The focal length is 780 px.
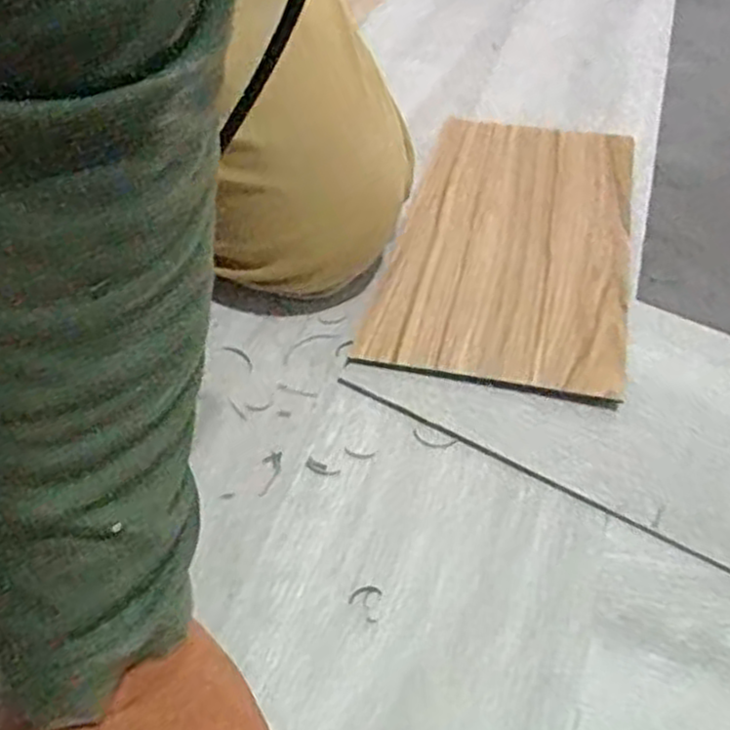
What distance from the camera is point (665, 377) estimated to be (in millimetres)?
436

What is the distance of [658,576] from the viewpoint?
0.360m

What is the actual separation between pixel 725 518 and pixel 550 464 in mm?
84

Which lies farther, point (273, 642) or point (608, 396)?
point (608, 396)

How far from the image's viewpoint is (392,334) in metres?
0.462

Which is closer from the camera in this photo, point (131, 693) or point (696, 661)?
point (131, 693)

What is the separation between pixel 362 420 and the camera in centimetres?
42.8

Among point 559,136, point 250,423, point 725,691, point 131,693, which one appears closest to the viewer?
point 131,693

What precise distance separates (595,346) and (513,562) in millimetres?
139

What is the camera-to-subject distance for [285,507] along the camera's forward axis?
390 millimetres

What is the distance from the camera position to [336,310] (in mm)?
486

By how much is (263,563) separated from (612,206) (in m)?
0.347

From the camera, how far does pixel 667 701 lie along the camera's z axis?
32.6 centimetres

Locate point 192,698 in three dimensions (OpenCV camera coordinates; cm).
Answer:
(-6.5, 12.5, 30.0)

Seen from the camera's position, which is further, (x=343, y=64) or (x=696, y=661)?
(x=343, y=64)

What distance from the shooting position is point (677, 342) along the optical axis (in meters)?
0.453

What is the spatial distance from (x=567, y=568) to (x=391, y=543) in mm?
82

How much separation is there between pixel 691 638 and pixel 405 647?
123mm

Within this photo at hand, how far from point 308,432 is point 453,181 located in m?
0.252

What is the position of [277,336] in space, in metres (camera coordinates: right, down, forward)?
(-0.053, -0.018, 0.472)

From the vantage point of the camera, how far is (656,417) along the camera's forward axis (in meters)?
0.416

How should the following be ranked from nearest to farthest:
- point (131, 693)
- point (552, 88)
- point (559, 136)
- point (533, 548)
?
point (131, 693), point (533, 548), point (559, 136), point (552, 88)

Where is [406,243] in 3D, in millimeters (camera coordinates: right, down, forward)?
(28, -83, 526)
